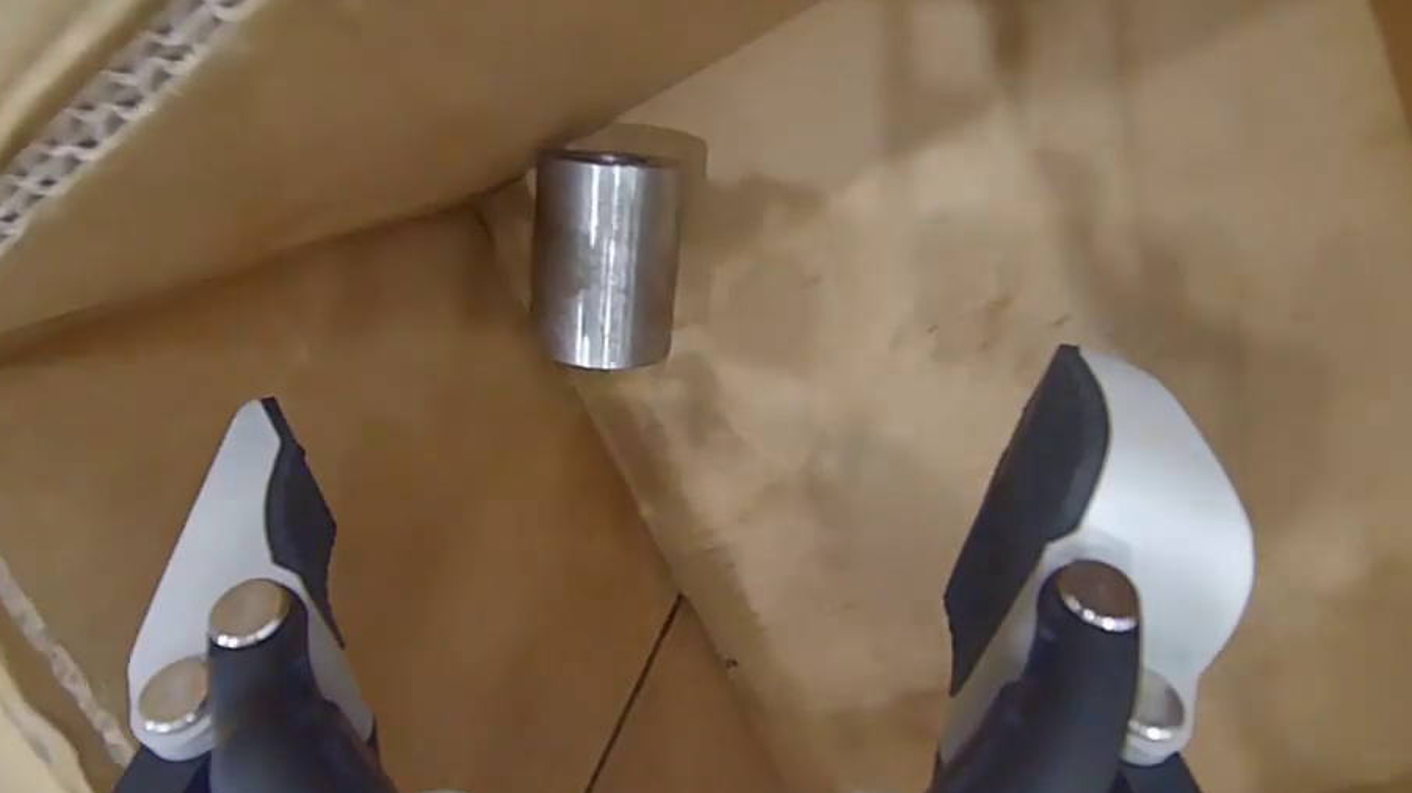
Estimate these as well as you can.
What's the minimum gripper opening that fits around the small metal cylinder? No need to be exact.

0.04 metres

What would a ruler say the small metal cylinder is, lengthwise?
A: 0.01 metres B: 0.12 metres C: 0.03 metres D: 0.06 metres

D

